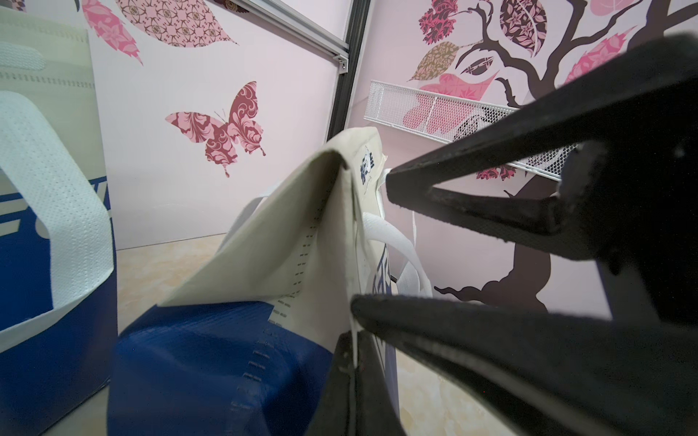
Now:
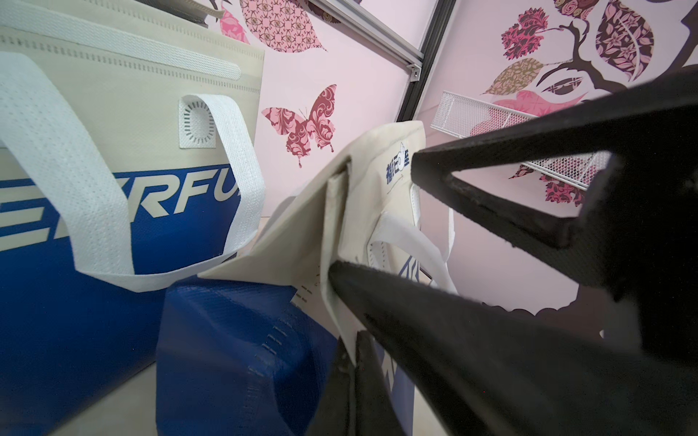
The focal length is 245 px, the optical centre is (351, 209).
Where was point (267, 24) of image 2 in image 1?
[152, 14]
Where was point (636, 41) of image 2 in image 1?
[533, 19]
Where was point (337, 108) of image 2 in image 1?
[260, 107]
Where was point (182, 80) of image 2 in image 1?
out of view
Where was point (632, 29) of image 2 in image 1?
[527, 8]
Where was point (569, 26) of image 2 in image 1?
[476, 8]
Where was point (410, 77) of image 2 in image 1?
[339, 69]
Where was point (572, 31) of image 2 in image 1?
[479, 12]
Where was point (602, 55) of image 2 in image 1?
[507, 34]
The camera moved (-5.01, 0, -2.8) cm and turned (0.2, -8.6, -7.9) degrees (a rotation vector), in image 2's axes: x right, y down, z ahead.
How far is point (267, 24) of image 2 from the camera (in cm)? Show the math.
Same point in image 1: (152, 14)
Lens distortion: small, but non-square pixels can throw off triangulation
Depth ~ 42.4 cm
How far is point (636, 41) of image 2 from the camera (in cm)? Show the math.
Same point in image 1: (533, 19)
Lens distortion: small, but non-square pixels can throw off triangulation
Depth ~ 37.9 cm
